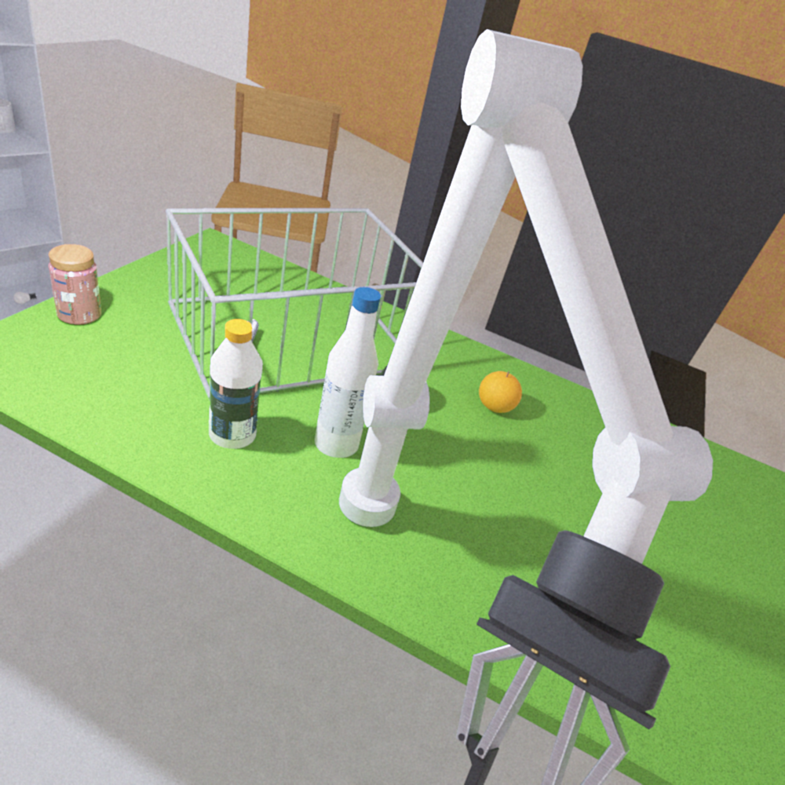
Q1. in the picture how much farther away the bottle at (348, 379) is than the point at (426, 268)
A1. 22.0 cm

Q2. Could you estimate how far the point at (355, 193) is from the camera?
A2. 401.8 cm

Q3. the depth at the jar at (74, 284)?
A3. 84.3 cm

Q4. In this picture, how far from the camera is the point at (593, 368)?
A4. 40.5 cm

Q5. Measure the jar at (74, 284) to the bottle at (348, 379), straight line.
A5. 43.9 cm

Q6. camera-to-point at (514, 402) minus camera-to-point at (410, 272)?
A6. -114.0 cm

